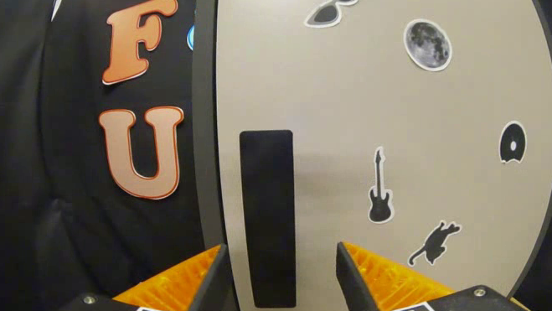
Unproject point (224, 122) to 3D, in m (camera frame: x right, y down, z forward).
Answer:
(-0.035, -0.025, 0.183)

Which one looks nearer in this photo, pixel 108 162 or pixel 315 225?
pixel 315 225

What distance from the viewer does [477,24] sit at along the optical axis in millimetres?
163

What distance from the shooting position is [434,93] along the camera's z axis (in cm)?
17.5

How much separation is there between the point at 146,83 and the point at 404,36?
0.75 metres

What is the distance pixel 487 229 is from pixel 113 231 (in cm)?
97.9

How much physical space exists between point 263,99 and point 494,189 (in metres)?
0.22

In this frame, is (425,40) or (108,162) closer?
(425,40)

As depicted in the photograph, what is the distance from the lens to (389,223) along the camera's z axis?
0.19 metres

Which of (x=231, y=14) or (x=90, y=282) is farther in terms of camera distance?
(x=90, y=282)

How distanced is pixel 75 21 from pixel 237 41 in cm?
104.0

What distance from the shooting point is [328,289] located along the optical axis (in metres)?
0.20

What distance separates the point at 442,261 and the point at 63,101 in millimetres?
1088

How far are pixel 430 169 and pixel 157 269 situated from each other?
92.9cm

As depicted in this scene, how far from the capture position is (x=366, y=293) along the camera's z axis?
0.313 feet

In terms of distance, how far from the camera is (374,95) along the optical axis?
0.18 m

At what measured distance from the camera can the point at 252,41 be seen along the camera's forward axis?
0.17m

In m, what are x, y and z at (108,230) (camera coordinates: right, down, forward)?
(-0.570, 0.309, 0.784)

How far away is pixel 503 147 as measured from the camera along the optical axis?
0.583 feet

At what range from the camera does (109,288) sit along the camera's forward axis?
794 millimetres

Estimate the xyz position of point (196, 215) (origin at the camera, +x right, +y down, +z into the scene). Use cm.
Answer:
(-22.9, 20.3, 75.8)
